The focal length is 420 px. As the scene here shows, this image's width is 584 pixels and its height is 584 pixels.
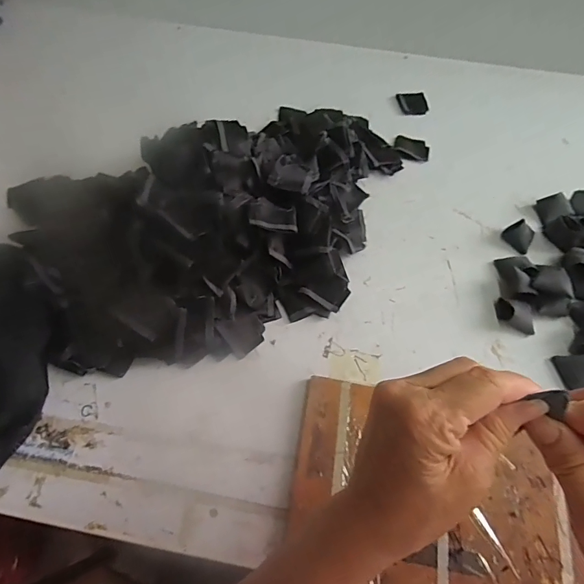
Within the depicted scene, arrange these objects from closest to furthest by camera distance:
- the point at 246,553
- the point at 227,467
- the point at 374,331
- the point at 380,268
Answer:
1. the point at 246,553
2. the point at 227,467
3. the point at 374,331
4. the point at 380,268

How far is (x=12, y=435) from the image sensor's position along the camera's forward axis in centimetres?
37.4

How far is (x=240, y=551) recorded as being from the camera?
36.3 cm

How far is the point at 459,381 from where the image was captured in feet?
0.644

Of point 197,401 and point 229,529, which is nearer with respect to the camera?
point 229,529

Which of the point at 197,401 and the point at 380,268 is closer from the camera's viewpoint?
the point at 197,401

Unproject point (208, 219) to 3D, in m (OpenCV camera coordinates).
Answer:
(-0.090, -0.078, 0.447)

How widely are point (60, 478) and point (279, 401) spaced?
226 mm

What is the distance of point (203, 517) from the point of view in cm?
37.5

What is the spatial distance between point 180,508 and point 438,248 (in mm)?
445

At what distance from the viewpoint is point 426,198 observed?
617mm

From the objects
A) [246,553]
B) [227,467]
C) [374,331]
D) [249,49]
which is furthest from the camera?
[249,49]

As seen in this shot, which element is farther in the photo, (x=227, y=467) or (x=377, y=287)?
(x=377, y=287)

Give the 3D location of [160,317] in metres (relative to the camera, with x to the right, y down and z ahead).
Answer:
(-0.137, 0.027, 0.424)

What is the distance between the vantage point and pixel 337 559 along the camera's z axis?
206mm

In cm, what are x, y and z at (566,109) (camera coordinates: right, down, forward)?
(50.5, -33.6, 80.9)

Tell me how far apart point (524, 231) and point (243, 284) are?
0.386 metres

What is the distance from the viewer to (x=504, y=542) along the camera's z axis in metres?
0.372

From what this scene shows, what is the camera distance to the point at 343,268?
51.4 cm

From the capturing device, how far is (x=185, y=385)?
0.442 meters

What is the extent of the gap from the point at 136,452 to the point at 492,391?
1.140ft

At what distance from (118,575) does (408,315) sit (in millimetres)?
989
